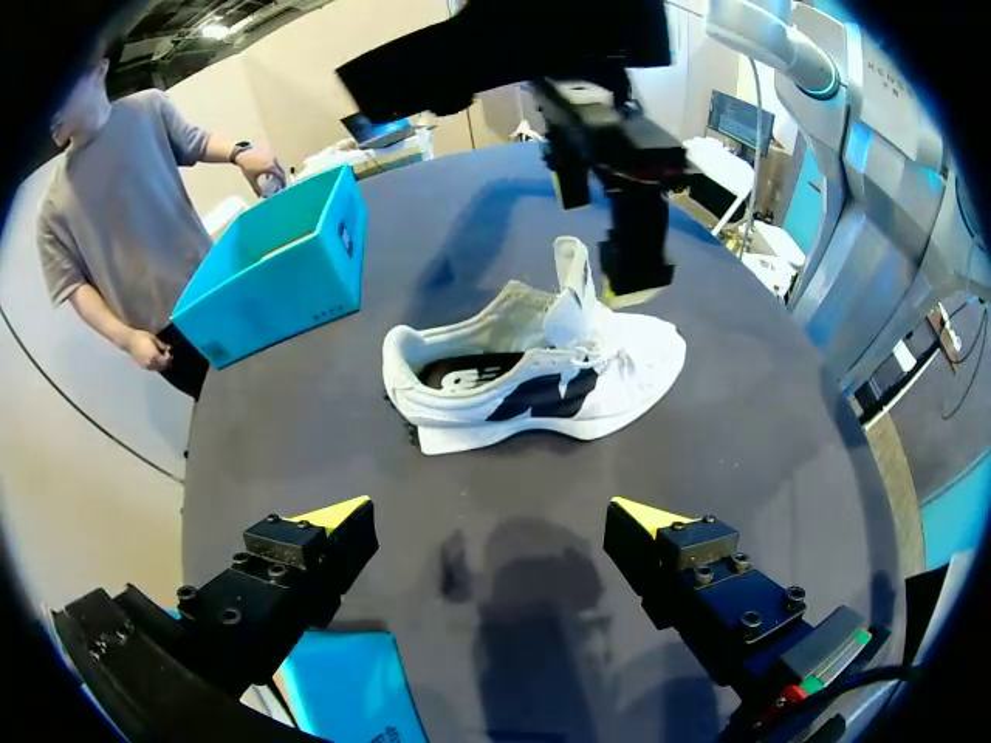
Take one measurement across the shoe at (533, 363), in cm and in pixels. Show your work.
True size ≈ 14.6 cm
Edges: (496, 295), (573, 437)
Apparent size = √((573 − 496)² + (437 − 295)²) = 162 px
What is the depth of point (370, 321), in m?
0.427
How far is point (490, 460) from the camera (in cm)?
30.0
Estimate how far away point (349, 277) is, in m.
0.426
